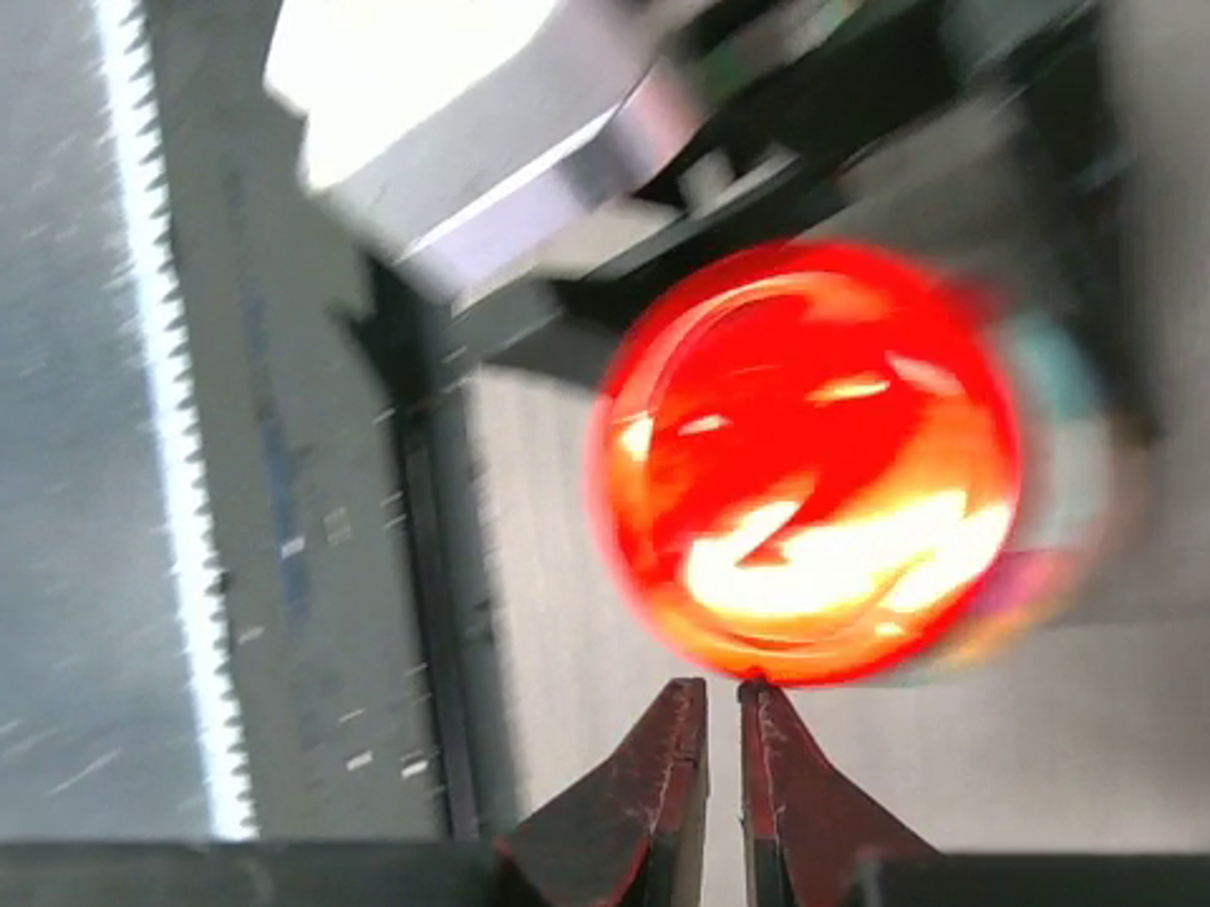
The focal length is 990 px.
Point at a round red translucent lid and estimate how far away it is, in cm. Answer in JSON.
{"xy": [810, 447], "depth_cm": 12.7}
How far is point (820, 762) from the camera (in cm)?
11.0
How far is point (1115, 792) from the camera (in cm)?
24.5
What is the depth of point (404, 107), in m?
0.107
